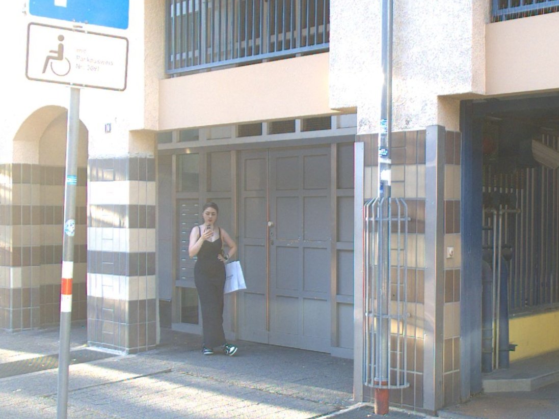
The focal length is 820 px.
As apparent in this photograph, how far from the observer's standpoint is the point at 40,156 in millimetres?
11223

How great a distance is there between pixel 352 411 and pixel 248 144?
13.4ft

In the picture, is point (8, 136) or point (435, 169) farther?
point (8, 136)

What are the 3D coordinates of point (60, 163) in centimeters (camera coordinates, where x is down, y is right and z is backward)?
(-58, -292, -1146)

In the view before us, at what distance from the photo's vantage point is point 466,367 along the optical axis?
628 centimetres

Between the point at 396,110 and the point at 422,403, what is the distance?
2.17 meters

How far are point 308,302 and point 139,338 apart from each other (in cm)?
184

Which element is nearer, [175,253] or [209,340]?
[209,340]

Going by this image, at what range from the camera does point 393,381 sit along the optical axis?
620 centimetres

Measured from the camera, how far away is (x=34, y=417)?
255 inches

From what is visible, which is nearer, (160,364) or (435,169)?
(435,169)

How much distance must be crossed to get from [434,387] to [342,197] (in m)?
3.06

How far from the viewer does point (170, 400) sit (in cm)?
688

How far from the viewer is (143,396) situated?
23.0 ft

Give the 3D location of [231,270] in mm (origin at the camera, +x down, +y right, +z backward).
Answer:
(628, -515, -9030)

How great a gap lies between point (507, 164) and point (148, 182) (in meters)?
3.92

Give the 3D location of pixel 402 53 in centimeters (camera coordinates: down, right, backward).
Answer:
(-115, 94, -629)

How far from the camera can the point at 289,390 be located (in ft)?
23.1

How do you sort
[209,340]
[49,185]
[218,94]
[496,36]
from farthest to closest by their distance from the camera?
[49,185], [209,340], [218,94], [496,36]

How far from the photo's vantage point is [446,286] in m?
6.07

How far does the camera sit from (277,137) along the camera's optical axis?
9.34 metres

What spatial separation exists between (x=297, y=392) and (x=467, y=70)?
2.90 metres

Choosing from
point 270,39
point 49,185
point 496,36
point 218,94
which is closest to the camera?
point 496,36
